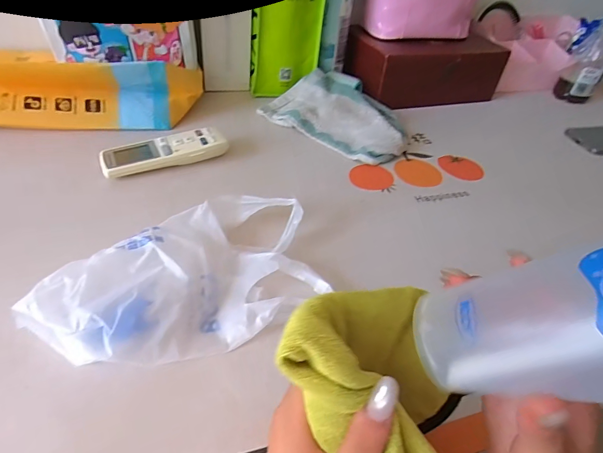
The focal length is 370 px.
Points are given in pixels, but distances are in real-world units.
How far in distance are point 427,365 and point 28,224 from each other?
15.55 inches

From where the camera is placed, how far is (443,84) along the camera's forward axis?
64.2 cm

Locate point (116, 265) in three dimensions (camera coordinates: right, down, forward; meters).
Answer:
(-0.156, 0.033, 0.312)

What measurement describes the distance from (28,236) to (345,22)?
55.8 centimetres

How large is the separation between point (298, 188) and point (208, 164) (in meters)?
0.117

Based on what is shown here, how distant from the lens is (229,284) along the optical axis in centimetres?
33.6

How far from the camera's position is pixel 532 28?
28.86 inches

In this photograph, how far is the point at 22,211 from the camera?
1.254 ft

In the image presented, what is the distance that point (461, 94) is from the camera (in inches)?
25.90

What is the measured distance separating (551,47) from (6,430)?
98.7 centimetres

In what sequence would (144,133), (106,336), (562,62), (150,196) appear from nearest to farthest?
1. (106,336)
2. (150,196)
3. (144,133)
4. (562,62)

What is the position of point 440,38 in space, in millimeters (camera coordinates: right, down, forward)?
(245, -330, 650)

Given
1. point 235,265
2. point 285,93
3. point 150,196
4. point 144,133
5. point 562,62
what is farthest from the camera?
point 562,62

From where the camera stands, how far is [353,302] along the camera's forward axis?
20.2 centimetres

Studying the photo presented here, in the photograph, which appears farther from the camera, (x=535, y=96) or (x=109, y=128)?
(x=535, y=96)

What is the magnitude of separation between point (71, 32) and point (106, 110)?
0.106m

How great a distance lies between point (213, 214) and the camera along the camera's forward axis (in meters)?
0.371

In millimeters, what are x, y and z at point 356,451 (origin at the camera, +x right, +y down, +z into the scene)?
(25, 103, 168)

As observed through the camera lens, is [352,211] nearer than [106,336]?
No

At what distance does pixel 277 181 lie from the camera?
0.467 m

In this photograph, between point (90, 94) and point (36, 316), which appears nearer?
point (36, 316)

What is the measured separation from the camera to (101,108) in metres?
0.511

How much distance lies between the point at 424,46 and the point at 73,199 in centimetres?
58.7
